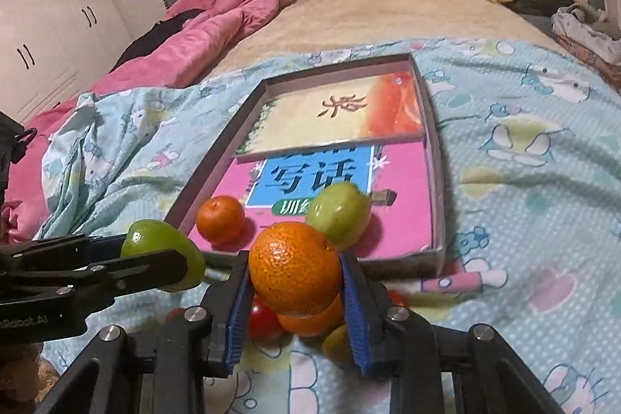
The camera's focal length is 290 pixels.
Query: If the large orange at pixel (294, 267) and the green apple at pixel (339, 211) were lined up directly in front of the lens without changing how far each is from it, which would be at least partly hidden, the large orange at pixel (294, 267) or the green apple?
Result: the green apple
Query: If the two objects were actually the same size, which would look bigger in the image, the large orange at pixel (294, 267) or the green apple?
Result: the large orange
